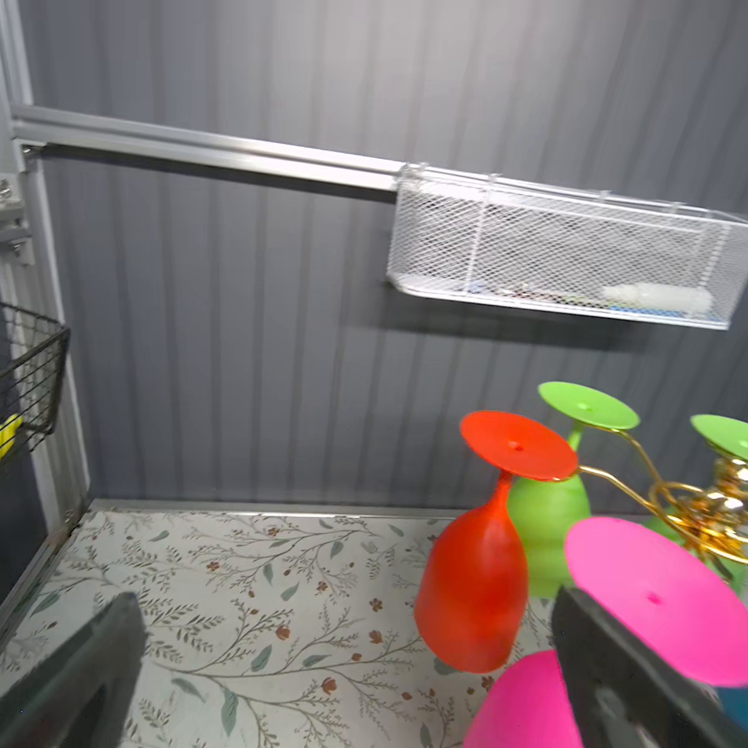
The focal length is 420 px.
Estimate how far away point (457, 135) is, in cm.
49.6
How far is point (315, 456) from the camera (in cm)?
65.7
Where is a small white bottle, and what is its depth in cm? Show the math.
Position in the image: (662, 297)
Opposite edges: (602, 291), (711, 303)
Apparent span = √((711 − 602)² + (303 − 291)²) = 110 px
Physical span ≈ 12.1 cm
Depth = focal length × physical span / apparent span = 420 × 12.1 / 110 = 46.2 cm
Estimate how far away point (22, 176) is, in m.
0.455
